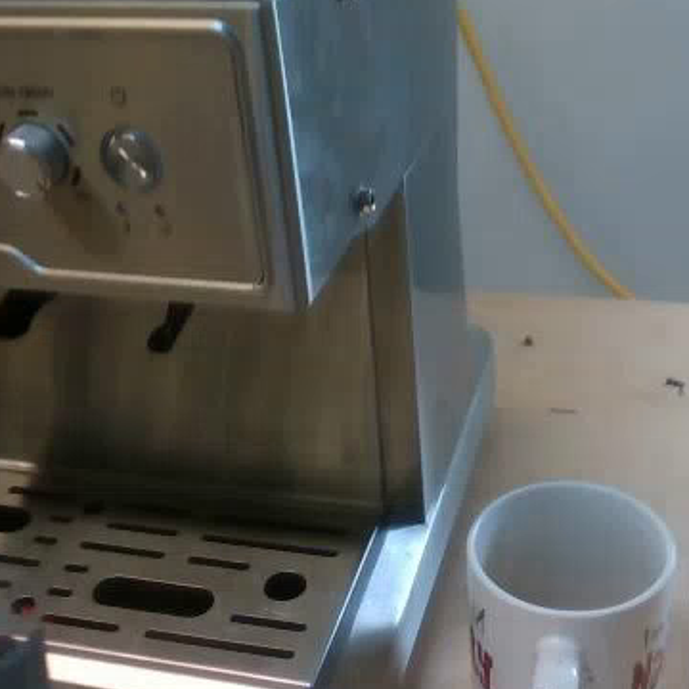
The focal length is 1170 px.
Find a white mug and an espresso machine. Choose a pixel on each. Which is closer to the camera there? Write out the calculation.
White mug: pixel (573, 561), depth ≈ 51.1 cm
Espresso machine: pixel (106, 211), depth ≈ 36.5 cm
Comparison: 36.5 < 51.1
Closer: espresso machine
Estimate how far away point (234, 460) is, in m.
0.562
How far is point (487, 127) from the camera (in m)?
1.273
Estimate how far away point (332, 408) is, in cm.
52.8
